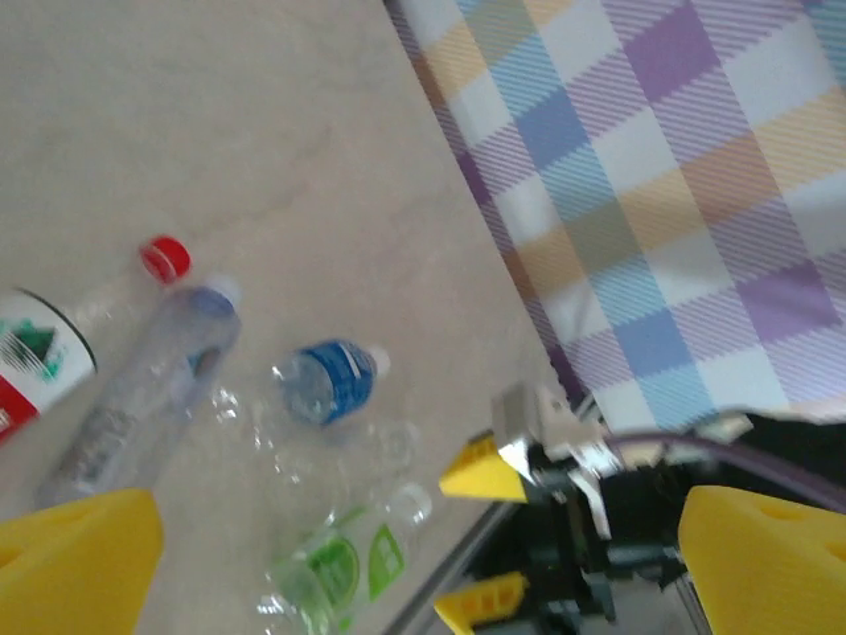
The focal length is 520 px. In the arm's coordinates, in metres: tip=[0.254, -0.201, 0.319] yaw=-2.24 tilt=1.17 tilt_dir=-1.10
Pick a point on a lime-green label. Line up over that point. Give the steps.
Lime-green label: pixel (386, 562)
Spot straight below the gripper: (24, 590)
Offset right in the image ≈ 0.213 m
Offset up in the image ≈ 0.023 m
Image right, in the arm's axes = (cos(yaw), sin(yaw)) = (cos(-2.24), sin(-2.24)) = (-0.620, -0.784)
Image up, in the arm's axes = (-sin(yaw), cos(yaw)) = (0.784, -0.620)
Move = offset right * image right + offset up * image up = 0.213 * (-0.620, -0.784) + 0.023 * (0.784, -0.620) = (-0.114, -0.181) m
Target = tip + move = (0.254, -0.201) + (-0.114, -0.181) = (0.140, -0.382) m
Distance to move = sqrt((-0.114)^2 + (-0.181)^2) = 0.214 m
Lined up before the move (within 0.02 m)? 0.214 >= 0.02, so no
